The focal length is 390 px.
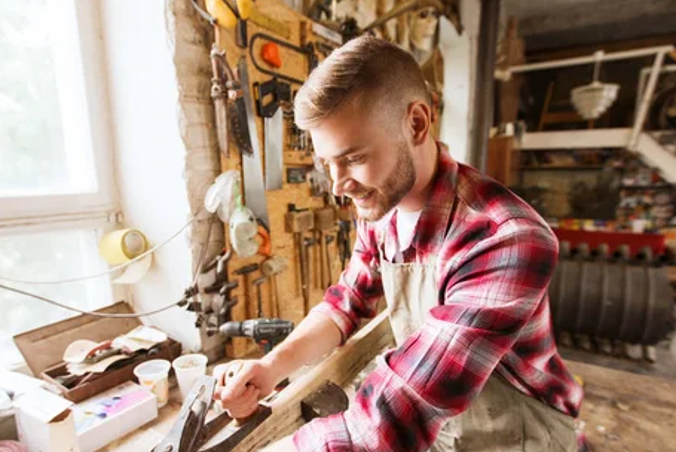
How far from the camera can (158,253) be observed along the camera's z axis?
1.53 metres

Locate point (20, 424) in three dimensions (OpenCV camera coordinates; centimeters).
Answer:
(-81, 51, 92)

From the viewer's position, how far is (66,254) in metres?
1.46

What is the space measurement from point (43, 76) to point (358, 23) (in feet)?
6.10

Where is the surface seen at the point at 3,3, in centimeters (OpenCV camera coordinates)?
(-111, -73, 129)

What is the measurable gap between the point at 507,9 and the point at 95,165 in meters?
5.57

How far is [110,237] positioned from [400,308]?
113 cm

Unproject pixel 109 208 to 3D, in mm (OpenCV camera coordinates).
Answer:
(-928, -66, 1545)

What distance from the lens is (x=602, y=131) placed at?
5.83 metres

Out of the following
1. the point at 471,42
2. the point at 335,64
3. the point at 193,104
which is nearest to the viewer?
the point at 335,64

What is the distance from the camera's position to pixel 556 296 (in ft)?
12.6

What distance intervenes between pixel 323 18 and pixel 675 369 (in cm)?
433

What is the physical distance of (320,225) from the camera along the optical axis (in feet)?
6.52

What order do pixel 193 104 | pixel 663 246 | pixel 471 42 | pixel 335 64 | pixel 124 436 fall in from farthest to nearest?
pixel 663 246, pixel 471 42, pixel 193 104, pixel 124 436, pixel 335 64

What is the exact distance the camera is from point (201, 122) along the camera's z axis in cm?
148

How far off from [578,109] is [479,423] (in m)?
5.96

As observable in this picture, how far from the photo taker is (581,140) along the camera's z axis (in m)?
5.97

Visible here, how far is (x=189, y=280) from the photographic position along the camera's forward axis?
147 centimetres

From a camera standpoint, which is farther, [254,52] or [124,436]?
[254,52]

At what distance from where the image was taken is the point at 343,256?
2.26 m

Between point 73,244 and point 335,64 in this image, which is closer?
point 335,64

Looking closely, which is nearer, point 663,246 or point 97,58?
point 97,58

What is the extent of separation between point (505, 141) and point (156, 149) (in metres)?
5.04
